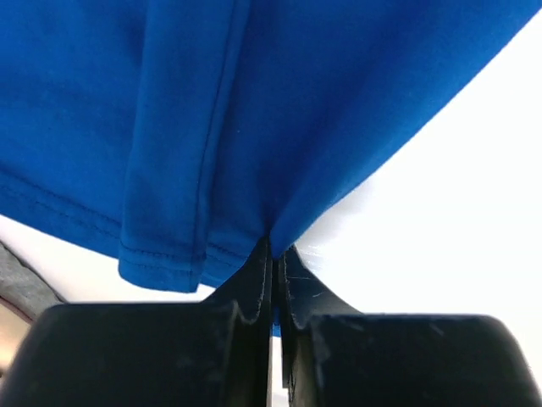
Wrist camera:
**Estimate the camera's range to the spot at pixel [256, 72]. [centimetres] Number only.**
10.1

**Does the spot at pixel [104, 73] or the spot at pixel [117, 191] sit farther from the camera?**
spot at pixel [117, 191]

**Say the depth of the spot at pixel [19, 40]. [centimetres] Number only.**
10.8

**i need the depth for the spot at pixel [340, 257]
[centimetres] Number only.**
14.4

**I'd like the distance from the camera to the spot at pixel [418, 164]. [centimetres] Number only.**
11.2

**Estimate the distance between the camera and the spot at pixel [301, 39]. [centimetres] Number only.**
9.3

